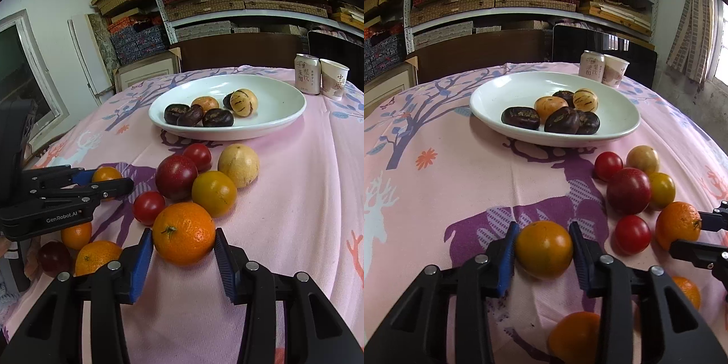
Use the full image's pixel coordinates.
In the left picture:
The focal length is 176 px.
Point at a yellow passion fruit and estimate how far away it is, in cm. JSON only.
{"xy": [238, 165], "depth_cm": 14.1}
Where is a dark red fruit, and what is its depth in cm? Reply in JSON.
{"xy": [54, 259], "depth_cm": 12.0}
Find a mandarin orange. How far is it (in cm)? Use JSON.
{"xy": [183, 233], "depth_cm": 10.0}
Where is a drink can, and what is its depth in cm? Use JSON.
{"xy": [307, 74], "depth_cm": 24.0}
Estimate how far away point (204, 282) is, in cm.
11.2
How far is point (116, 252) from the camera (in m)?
0.113
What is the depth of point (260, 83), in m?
0.286
